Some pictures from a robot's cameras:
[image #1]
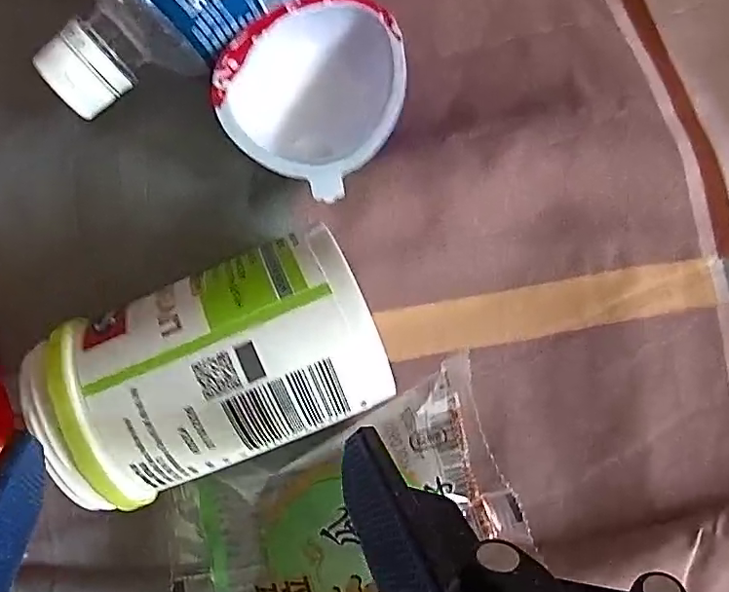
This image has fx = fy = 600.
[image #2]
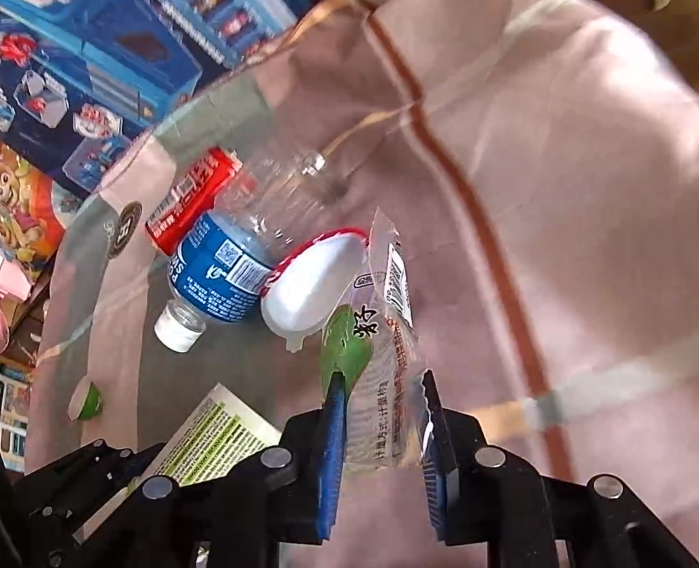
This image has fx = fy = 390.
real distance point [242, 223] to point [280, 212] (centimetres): 2.3
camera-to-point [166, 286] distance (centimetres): 33.4
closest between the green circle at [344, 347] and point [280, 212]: green circle at [344, 347]
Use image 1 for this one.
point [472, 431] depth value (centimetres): 16.5
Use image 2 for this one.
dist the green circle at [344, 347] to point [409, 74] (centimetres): 22.1
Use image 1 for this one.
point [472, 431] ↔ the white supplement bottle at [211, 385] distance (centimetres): 7.5
